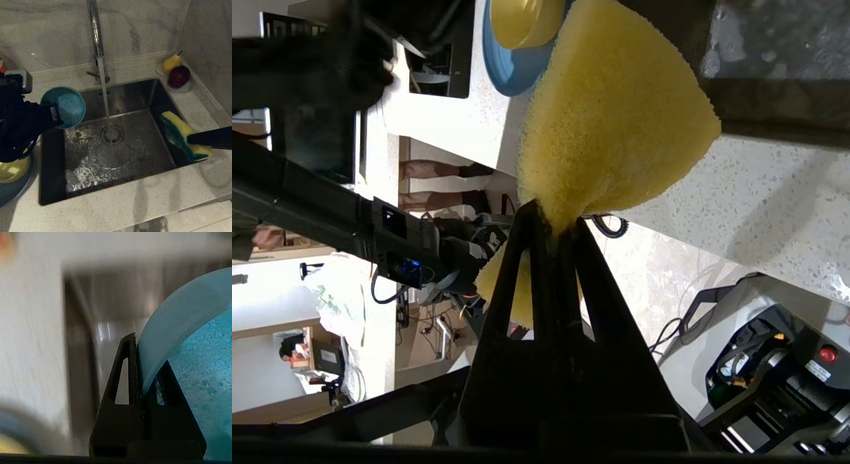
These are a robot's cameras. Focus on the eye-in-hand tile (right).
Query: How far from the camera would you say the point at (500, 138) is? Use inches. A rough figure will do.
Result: 26 in, roughly.
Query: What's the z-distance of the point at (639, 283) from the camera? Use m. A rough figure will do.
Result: Maybe 1.53 m.
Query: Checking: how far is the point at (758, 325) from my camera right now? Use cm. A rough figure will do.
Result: It's 98 cm away.
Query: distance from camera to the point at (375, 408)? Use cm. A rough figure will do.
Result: 28 cm from the camera.
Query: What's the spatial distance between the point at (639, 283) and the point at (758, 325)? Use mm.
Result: Estimated: 577 mm.
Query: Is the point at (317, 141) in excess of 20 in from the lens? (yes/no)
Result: Yes.
